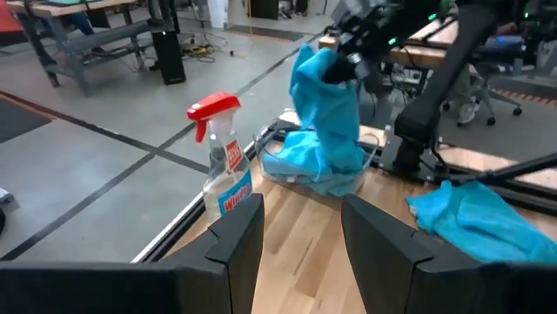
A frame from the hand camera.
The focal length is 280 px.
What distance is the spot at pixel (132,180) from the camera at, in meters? 1.964m.
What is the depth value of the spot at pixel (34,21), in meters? 2.889m.
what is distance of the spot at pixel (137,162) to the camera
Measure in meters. 2.129m.
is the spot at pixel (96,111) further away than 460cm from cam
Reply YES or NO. NO.
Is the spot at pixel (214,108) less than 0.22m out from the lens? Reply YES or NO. NO.
